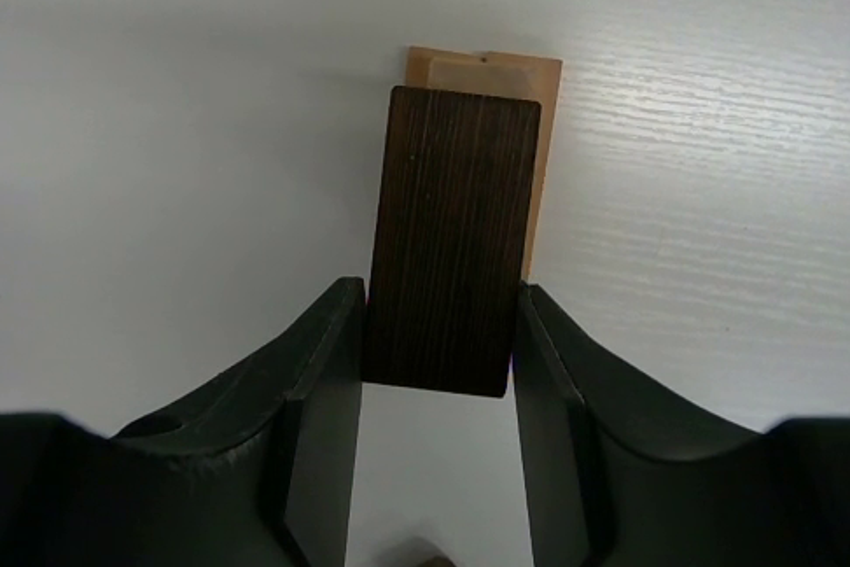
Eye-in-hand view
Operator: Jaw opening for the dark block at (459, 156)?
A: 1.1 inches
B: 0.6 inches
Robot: A
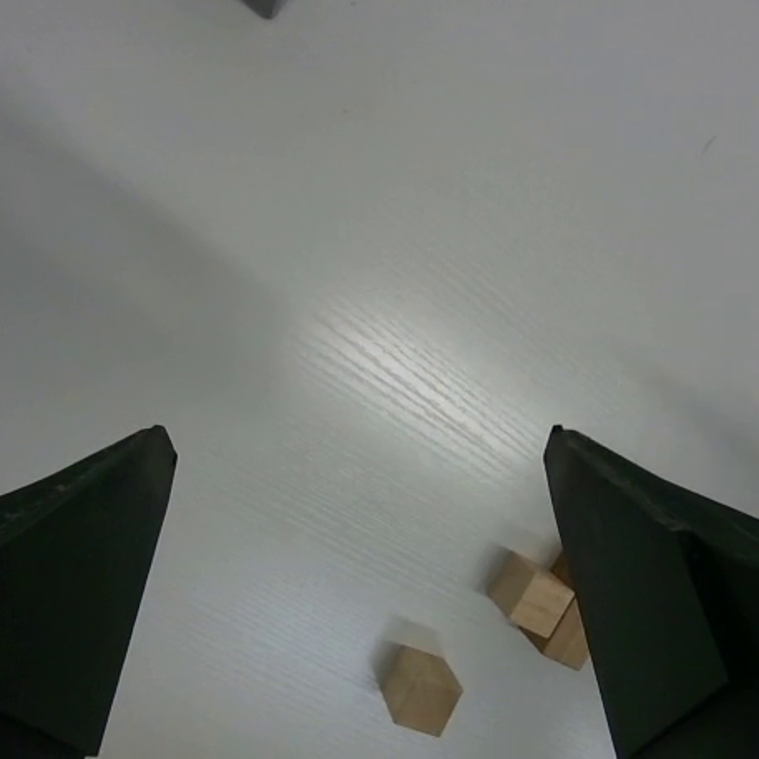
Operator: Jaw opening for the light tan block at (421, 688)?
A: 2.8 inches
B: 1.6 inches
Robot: B
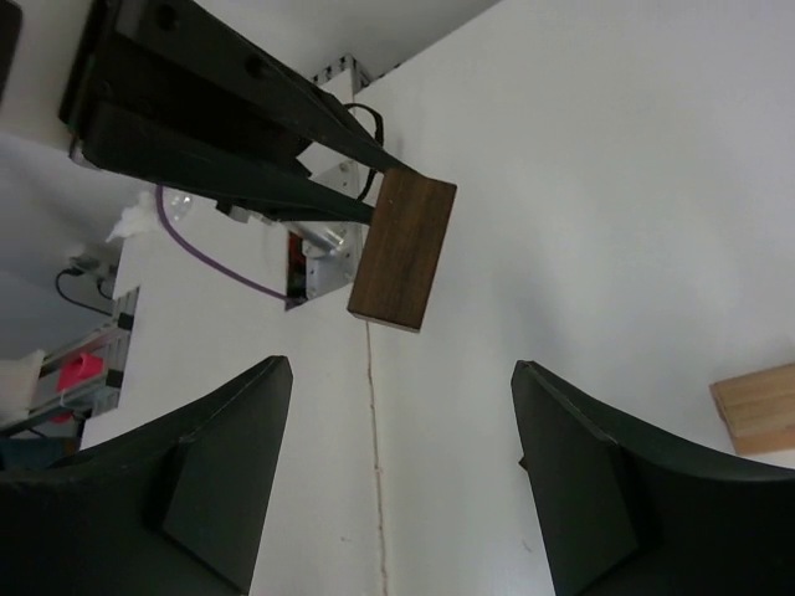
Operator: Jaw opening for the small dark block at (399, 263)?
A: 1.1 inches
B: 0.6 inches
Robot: A
